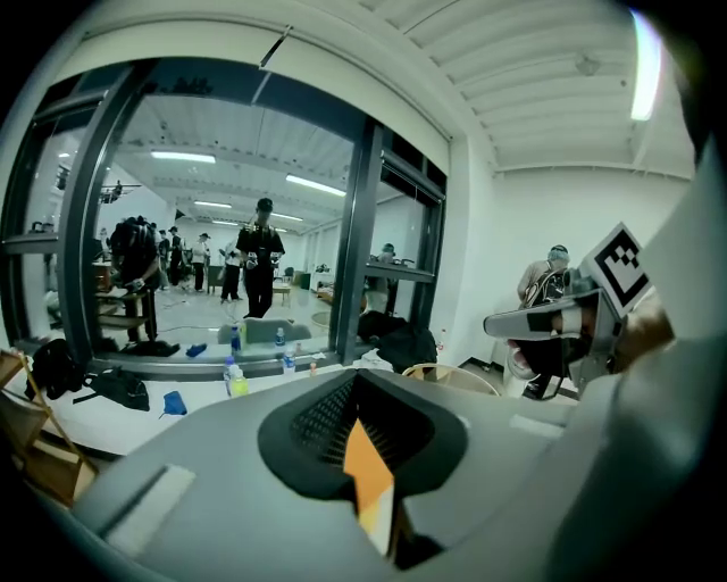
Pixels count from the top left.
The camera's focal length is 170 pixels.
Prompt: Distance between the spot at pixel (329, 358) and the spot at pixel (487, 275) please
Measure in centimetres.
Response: 191 centimetres.

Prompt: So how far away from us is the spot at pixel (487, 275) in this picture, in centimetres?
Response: 173 centimetres.

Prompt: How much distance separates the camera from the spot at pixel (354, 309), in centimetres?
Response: 105 centimetres.

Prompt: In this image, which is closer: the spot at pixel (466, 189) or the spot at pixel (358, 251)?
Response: The spot at pixel (358, 251).

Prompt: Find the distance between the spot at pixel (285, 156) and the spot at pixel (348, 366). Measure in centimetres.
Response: 332 centimetres.

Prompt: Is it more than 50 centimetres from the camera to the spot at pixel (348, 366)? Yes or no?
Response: Yes.

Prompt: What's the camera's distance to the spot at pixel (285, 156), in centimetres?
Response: 236 centimetres.

